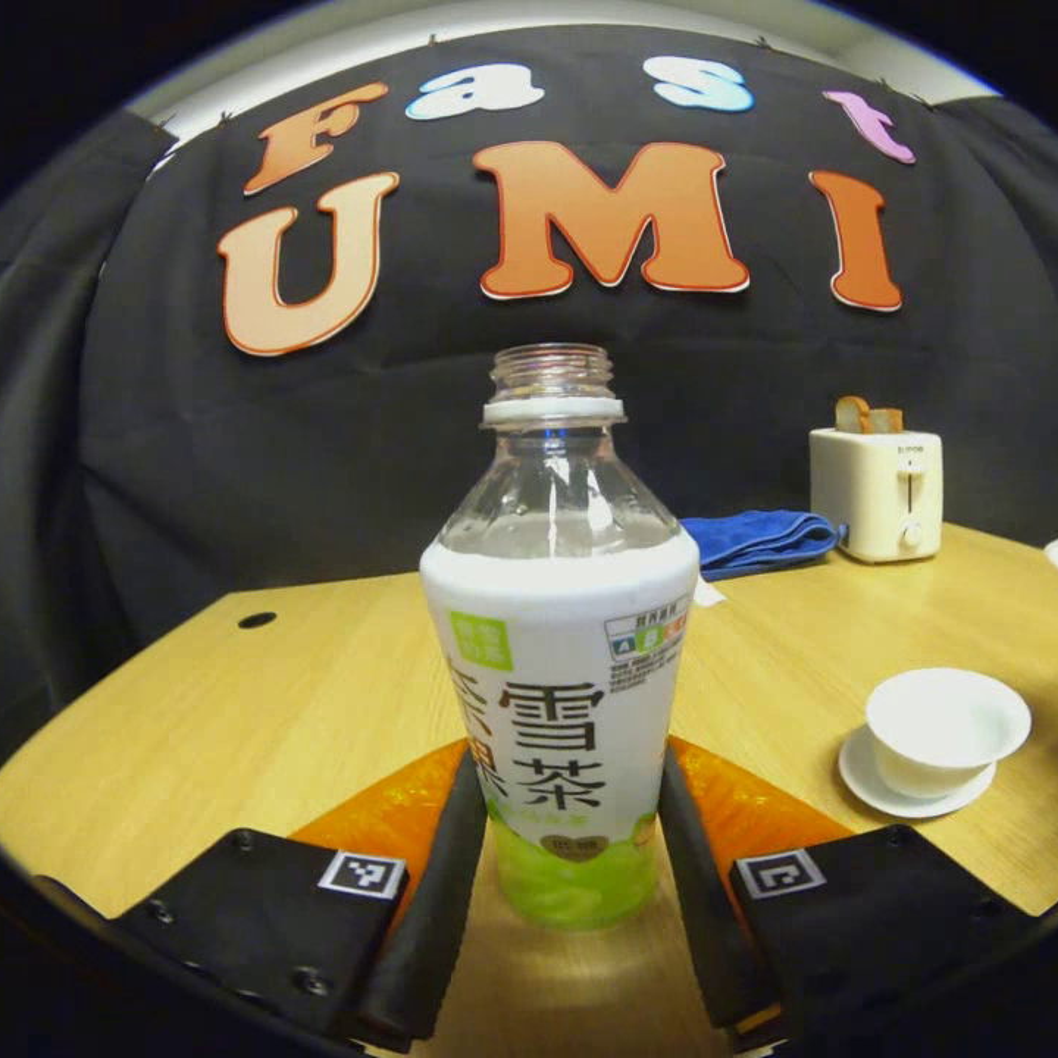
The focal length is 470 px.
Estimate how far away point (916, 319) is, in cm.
47.3
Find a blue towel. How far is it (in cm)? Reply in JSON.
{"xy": [754, 541], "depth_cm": 47.1}
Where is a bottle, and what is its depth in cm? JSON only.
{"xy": [559, 567], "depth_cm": 7.6}
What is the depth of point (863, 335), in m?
0.514
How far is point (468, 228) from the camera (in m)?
0.457
